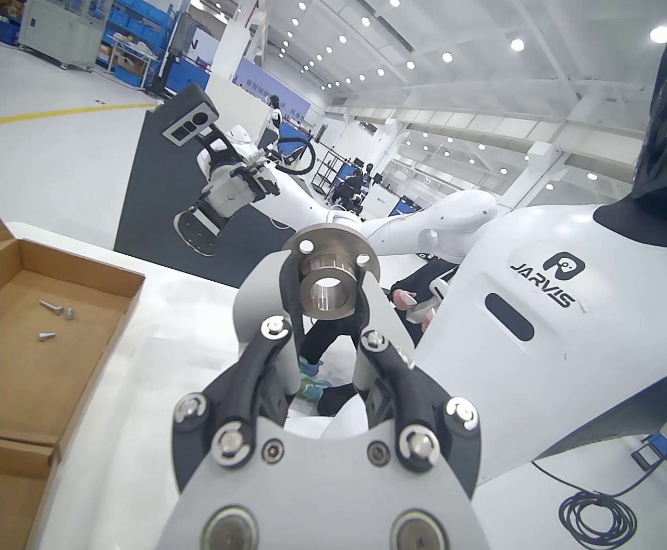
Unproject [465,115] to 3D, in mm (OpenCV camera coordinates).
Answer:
(3820, -4408, 6512)

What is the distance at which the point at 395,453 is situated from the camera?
6.0cm

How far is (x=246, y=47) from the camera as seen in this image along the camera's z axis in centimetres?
559.6

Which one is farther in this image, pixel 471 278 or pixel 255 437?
pixel 471 278

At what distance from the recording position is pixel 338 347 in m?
1.918

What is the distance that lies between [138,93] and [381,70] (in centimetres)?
588.9

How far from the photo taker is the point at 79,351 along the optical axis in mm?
372

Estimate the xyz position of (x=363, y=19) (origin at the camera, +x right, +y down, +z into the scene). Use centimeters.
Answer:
(90.5, -608.7, 547.0)

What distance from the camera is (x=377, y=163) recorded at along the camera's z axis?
7.194 meters

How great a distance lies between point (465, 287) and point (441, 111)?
855.2cm

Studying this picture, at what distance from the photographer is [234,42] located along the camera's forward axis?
5.311 m

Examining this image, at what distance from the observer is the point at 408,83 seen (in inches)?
262.71

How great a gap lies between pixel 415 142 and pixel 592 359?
839.3 cm

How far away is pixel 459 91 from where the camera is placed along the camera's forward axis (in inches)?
236.60

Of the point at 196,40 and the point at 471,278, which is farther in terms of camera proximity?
the point at 196,40

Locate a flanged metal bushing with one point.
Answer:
[328, 283]

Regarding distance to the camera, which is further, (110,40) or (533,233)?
(110,40)

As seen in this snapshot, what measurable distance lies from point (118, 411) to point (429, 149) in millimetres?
8617
